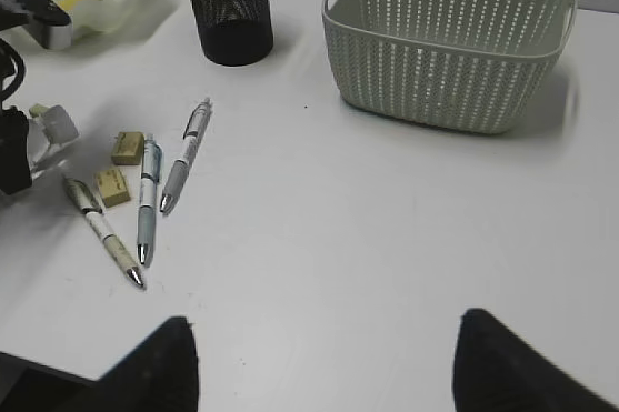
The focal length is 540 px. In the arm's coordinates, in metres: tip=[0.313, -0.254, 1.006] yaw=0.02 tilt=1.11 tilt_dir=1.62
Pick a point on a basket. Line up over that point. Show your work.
Basket: at (440, 59)
Going straight down, the gripper lands: below the picture
Gap right in the picture ≈ 0.088 m
Gap up in the picture ≈ 0.325 m
Picture right, in the arm's axes = (cos(yaw), sin(yaw)) = (cos(0.02), sin(0.02)) = (1.000, 0.020)
Picture up, in the arm's axes = (-sin(yaw), cos(yaw)) = (-0.020, 1.000)
Move = gap right × picture right + gap up × picture up = 0.088 × (1.000, 0.020) + 0.325 × (-0.020, 1.000) = (0.081, 0.327) m
Target = tip + move = (0.313, -0.254) + (0.081, 0.327) = (0.394, 0.073) m
Length of the move = √(0.081² + 0.327²) = 0.337 m
Lined up before the move (within 0.02 m)? 0.337 ≥ 0.02, so no
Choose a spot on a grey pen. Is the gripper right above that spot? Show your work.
Grey pen: at (199, 120)
Going straight down, the gripper lands: below the picture
Gap right in the picture ≈ -0.126 m
Gap up in the picture ≈ 0.354 m
Picture right, in the arm's axes = (cos(yaw), sin(yaw)) = (cos(0.02), sin(0.02)) = (1.000, 0.020)
Picture up, in the arm's axes = (-sin(yaw), cos(yaw)) = (-0.020, 1.000)
Move = gap right × picture right + gap up × picture up = -0.126 × (1.000, 0.020) + 0.354 × (-0.020, 1.000) = (-0.133, 0.351) m
Target = tip + move = (0.313, -0.254) + (-0.133, 0.351) = (0.180, 0.097) m
Length of the move = √((-0.133)² + 0.351²) = 0.375 m
Lined up (within 0.02 m)? 0.375 ≥ 0.02, so no
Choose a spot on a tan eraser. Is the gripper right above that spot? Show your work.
Tan eraser: at (110, 180)
Going straight down, the gripper lands: below the picture
Gap right in the picture ≈ -0.188 m
Gap up in the picture ≈ 0.272 m
Picture right, in the arm's axes = (cos(yaw), sin(yaw)) = (cos(0.02), sin(0.02)) = (1.000, 0.020)
Picture up, in the arm's axes = (-sin(yaw), cos(yaw)) = (-0.020, 1.000)
Move = gap right × picture right + gap up × picture up = -0.188 × (1.000, 0.020) + 0.272 × (-0.020, 1.000) = (-0.193, 0.268) m
Target = tip + move = (0.313, -0.254) + (-0.193, 0.268) = (0.120, 0.014) m
Length of the move = √((-0.193)² + 0.268²) = 0.330 m
Lined up (within 0.02 m)? 0.330 ≥ 0.02, so no
